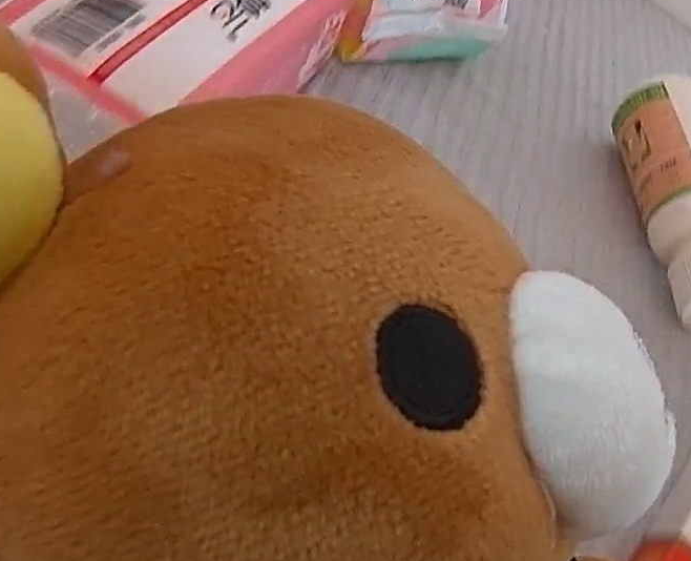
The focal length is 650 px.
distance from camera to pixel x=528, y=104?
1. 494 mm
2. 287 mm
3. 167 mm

2

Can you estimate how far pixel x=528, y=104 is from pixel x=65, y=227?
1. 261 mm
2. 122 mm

1

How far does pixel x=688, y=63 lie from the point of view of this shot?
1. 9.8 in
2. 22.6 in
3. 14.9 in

3

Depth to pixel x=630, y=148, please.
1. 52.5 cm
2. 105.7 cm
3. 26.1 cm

3

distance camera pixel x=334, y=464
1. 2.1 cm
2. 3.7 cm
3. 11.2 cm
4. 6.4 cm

4

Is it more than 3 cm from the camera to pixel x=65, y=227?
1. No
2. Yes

2

